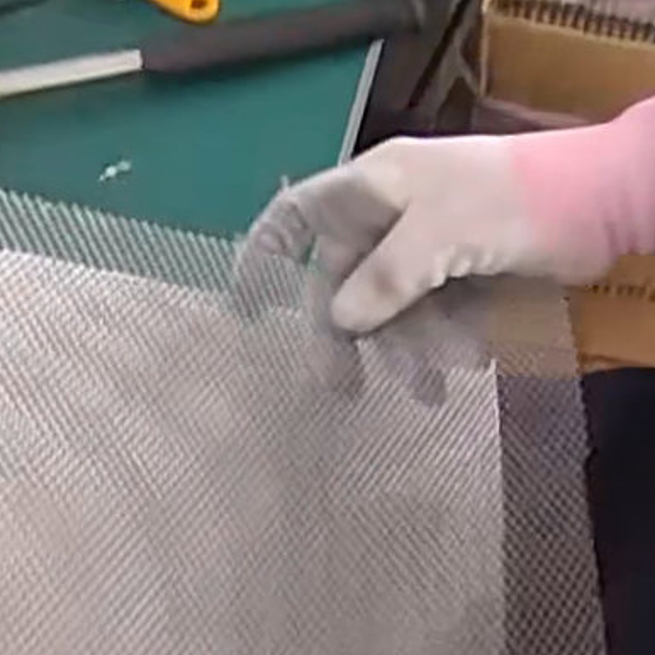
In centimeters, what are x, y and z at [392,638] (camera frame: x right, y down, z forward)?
(2.5, 11.8, 45.4)

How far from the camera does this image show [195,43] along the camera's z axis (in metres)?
0.57

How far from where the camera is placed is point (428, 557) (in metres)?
0.46

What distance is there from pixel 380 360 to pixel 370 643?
10.8 centimetres

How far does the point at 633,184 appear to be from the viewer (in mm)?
448

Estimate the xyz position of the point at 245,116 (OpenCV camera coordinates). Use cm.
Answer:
(-4.0, -10.4, 59.8)

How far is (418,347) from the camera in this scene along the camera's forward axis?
46.9cm

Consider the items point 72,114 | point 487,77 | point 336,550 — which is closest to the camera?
point 336,550

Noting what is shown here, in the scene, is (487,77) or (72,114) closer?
(72,114)

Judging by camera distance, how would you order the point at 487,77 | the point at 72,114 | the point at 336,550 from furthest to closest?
the point at 487,77
the point at 72,114
the point at 336,550

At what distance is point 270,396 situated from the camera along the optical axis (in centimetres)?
46.5

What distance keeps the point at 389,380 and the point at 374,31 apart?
19.4 cm

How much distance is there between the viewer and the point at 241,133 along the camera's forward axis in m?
0.60

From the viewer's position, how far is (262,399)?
464 millimetres

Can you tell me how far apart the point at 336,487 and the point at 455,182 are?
0.13m

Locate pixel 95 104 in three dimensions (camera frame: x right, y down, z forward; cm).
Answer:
(-10.9, -10.5, 57.8)

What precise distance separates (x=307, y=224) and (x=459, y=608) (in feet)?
0.52

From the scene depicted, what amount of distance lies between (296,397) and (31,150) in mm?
208

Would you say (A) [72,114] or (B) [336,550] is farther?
(A) [72,114]

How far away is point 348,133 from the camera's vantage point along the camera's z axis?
59.5 centimetres

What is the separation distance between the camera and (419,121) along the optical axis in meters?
0.80

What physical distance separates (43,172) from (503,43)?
288mm
